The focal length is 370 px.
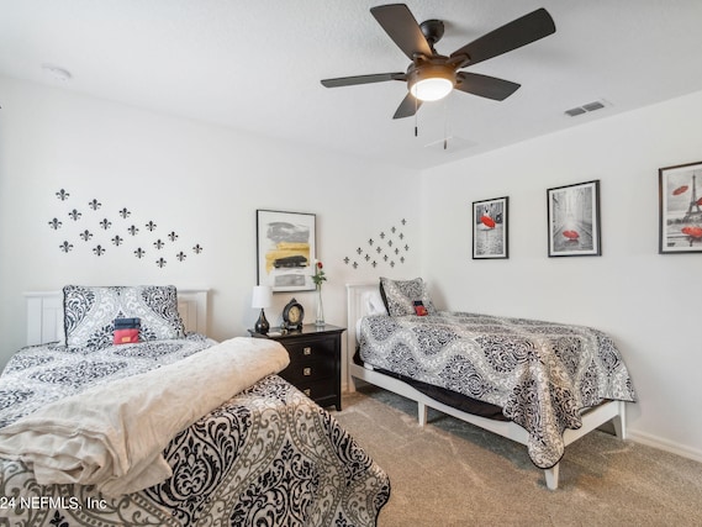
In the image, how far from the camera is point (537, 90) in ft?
8.32

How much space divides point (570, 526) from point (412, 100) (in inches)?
93.6

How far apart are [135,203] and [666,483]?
13.3ft

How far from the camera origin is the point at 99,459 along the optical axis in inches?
37.4

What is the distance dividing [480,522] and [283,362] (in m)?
1.28

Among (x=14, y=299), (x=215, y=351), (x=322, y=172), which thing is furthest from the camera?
(x=322, y=172)

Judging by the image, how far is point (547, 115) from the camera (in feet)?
9.64

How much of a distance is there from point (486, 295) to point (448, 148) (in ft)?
5.16

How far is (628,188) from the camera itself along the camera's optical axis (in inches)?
111

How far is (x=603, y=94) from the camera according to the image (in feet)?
8.39

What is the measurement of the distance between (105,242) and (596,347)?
12.1 ft

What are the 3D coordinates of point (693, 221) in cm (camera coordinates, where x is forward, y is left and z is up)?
(249, -237, 29)

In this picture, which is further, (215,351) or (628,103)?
(628,103)

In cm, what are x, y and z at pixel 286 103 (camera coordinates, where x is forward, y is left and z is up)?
(280, 47, 119)

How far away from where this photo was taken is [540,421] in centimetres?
212

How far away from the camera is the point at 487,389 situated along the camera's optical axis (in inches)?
97.4

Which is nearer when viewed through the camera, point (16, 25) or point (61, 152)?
point (16, 25)

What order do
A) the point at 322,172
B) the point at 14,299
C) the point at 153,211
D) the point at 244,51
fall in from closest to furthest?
1. the point at 244,51
2. the point at 14,299
3. the point at 153,211
4. the point at 322,172

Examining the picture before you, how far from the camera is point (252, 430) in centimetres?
129

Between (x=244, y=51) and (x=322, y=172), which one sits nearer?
(x=244, y=51)

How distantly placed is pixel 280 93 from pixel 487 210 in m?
2.38

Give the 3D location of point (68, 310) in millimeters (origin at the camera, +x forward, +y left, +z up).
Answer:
(2400, 1755, -292)

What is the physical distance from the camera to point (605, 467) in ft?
7.64
